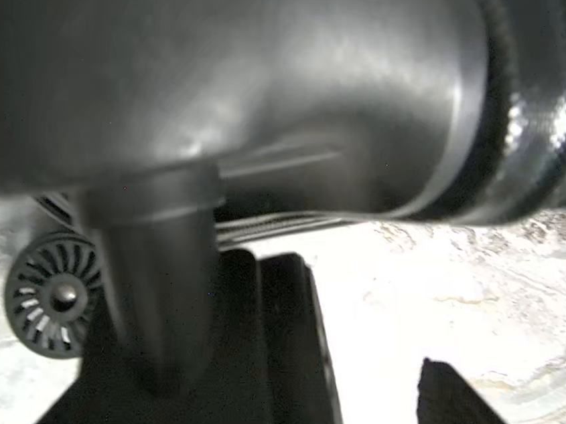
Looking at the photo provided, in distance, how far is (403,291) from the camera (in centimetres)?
32.5

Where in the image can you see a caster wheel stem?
[154, 300]

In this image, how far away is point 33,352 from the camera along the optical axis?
226 mm

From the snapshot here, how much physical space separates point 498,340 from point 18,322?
32.4 cm

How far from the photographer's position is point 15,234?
9.00 inches

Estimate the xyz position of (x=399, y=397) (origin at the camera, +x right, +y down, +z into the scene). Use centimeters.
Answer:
(7.9, 11.5, 32.6)

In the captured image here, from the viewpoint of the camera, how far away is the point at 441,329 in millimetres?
339

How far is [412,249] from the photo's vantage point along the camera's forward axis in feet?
1.075

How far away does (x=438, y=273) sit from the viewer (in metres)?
0.337

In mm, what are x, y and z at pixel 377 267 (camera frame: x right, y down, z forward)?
(64, 33, 316)

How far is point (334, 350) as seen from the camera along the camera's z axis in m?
0.305

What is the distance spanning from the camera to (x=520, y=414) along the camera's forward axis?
0.372 meters
